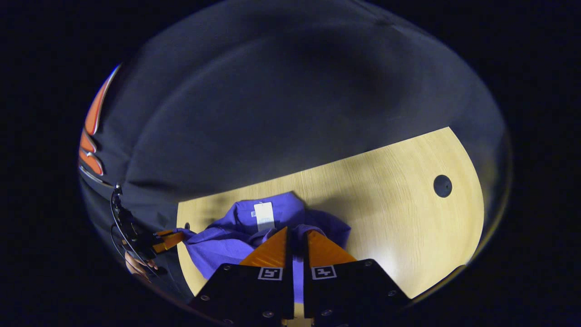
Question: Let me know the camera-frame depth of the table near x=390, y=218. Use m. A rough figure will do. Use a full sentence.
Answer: The table near x=390, y=218 appears at a camera distance of 0.23 m.

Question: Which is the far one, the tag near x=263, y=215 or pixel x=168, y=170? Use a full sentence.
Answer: Measured from the camera, the farther of the tag near x=263, y=215 and pixel x=168, y=170 is the tag near x=263, y=215.

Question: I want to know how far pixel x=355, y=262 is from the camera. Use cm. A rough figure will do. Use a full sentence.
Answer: The estimated depth of pixel x=355, y=262 from the camera is 7 cm.

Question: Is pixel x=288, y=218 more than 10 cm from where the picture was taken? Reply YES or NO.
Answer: YES.

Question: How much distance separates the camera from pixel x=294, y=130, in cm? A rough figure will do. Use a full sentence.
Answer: Looking through the camera, pixel x=294, y=130 is about 19 cm away.

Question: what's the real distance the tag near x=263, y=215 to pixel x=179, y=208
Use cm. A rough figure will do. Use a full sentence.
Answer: In the real scene, the tag near x=263, y=215 and pixel x=179, y=208 are separated by 53 cm, point to point.

